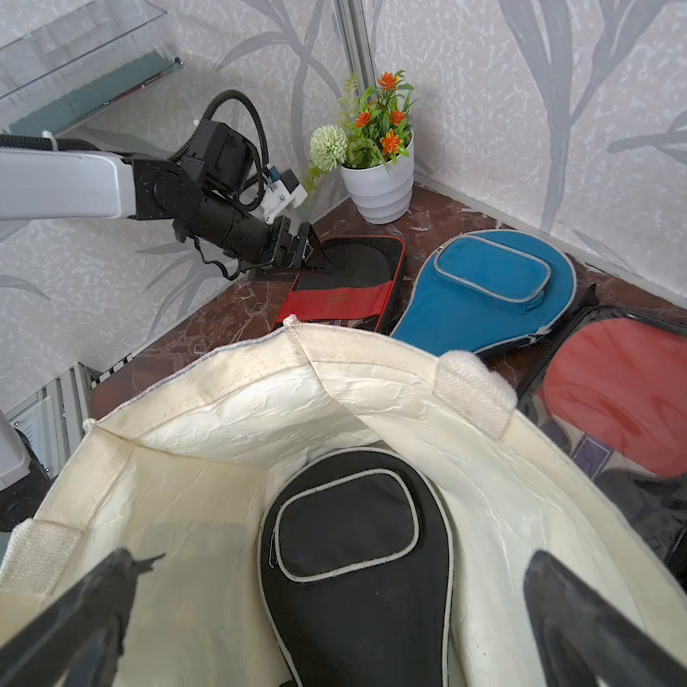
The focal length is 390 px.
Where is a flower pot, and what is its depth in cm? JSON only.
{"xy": [378, 187], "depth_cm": 62.5}
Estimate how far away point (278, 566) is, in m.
0.39
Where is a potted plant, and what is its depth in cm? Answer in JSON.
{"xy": [366, 146], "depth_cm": 59.4}
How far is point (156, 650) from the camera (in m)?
0.29
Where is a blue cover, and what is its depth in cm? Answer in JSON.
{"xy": [493, 294], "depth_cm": 48.6}
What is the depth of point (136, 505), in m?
0.28
